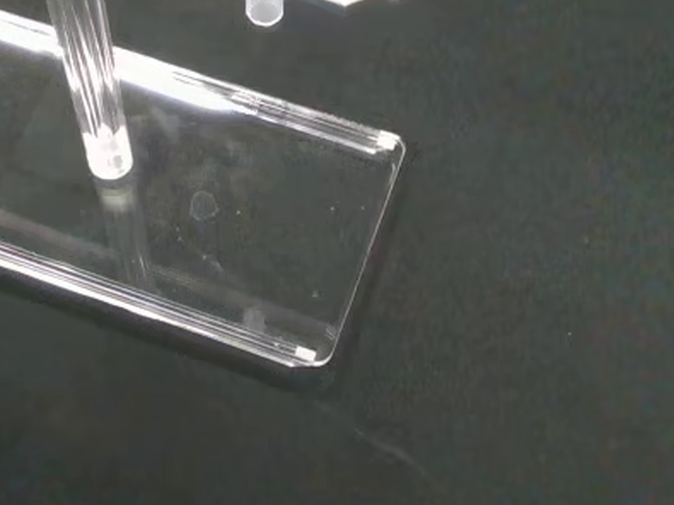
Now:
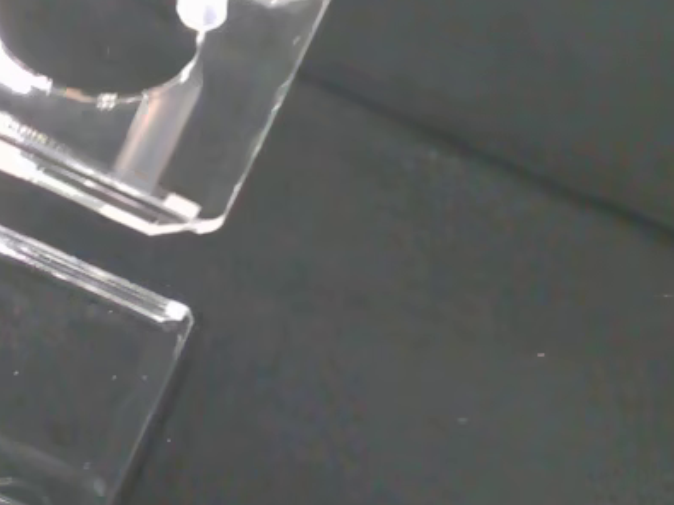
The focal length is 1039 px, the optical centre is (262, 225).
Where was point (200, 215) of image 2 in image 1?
out of view
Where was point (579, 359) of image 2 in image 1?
out of view
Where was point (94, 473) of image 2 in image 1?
[323, 301]
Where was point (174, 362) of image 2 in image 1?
[390, 191]
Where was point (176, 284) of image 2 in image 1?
[385, 115]
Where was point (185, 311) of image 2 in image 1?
[396, 140]
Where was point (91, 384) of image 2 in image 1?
[310, 218]
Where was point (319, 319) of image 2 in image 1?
[538, 136]
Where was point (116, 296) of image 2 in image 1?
[326, 132]
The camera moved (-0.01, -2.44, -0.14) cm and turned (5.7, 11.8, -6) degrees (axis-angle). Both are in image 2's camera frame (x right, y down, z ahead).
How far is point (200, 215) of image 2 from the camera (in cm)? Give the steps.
Same point in image 1: out of view, so can't triangulate
Depth by eye ~ 20.0 cm
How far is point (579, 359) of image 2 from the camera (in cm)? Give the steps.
Same point in image 1: out of view, so can't triangulate
Depth by eye ~ 43.7 cm
